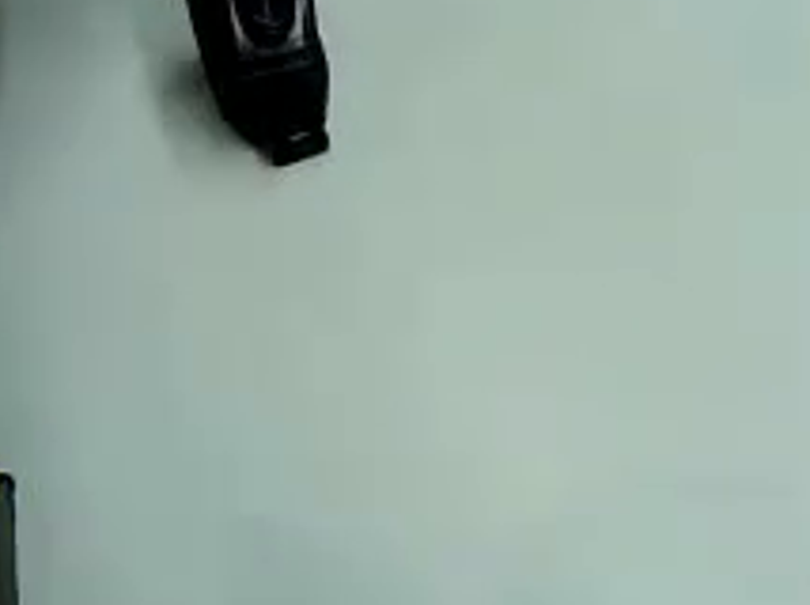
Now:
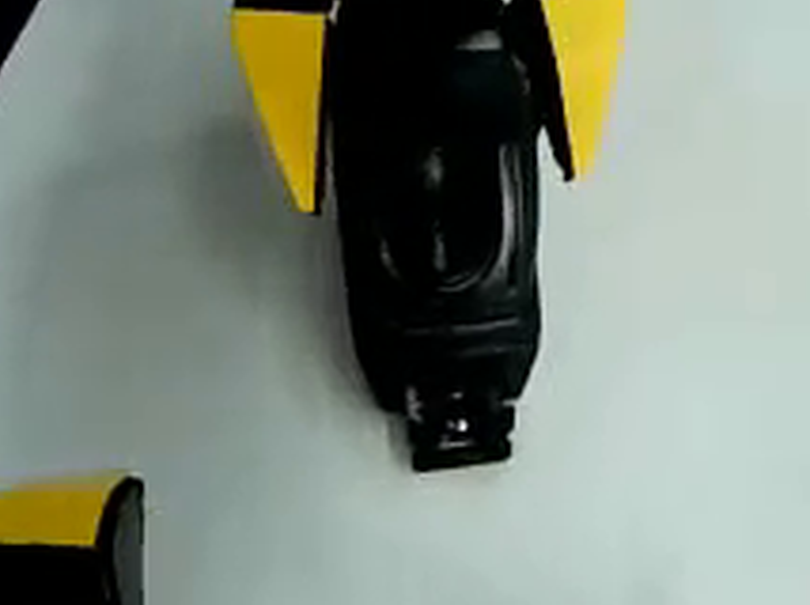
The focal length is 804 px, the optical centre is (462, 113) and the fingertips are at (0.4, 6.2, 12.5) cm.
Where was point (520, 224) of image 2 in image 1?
[306, 5]
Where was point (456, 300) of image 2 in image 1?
[277, 49]
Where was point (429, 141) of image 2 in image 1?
out of view
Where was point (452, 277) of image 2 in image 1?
[274, 26]
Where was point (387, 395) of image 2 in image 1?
[249, 133]
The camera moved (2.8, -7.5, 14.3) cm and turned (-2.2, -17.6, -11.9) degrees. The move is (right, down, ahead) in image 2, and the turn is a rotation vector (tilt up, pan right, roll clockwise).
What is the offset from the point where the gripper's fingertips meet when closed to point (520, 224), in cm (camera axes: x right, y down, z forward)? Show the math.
Same point in image 1: (306, 5)
Lens distortion: small
Without the rotation = (306, 5) rotated by (2.2, 17.6, 11.9) degrees = (582, -30)
Parallax in y = -30 - 224 = -254 px
Pixels from centre = -30 - 113 = -143 px
Depth = (focal length * move down - pixels from centre * move ahead) / parallax = (804 * (-7.5) - (-143) * 14.3) / (-254) = (-6030 - (-2044.9)) / (-254) = -3985.1 / (-254) = 15.7 cm
Right of the camera = (x - centre x) * depth / focal length = (520 - 462) * 15.7 / 804 = 1.1 cm
Down from the camera = (y - centre y) * depth / focal length = (224 - 113) * 15.7 / 804 = 2.2 cm
From the fingertips = (right, down, depth) - fingertips = (1.1, 2.2, 15.7) - (0.4, 6.2, 12.5) = (0.7, -4.0, 3.2) cm
Is that point where the fingertips would close? no
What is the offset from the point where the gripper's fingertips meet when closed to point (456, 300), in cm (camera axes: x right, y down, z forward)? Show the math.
Same point in image 1: (277, 49)
Lens distortion: small
Without the rotation = (277, 49) rotated by (2.2, 17.6, 11.9) degrees = (545, 9)
Parallax in y = 9 - 300 = -291 px
Pixels from centre = 9 - 113 = -104 px
Depth = (focal length * move down - pixels from centre * move ahead) / parallax = (804 * (-7.5) - (-104) * 14.3) / (-291) = (-6030 - (-1487.2)) / (-291) = -4542.8 / (-291) = 15.6 cm
Right of the camera = (x - centre x) * depth / focal length = (456 - 462) * 15.6 / 804 = -0.1 cm
Down from the camera = (y - centre y) * depth / focal length = (300 - 113) * 15.6 / 804 = 3.6 cm
From the fingertips = (right, down, depth) - fingertips = (-0.1, 3.6, 15.6) - (0.4, 6.2, 12.5) = (-0.5, -2.6, 3.1) cm
Is that point where the fingertips would close? no
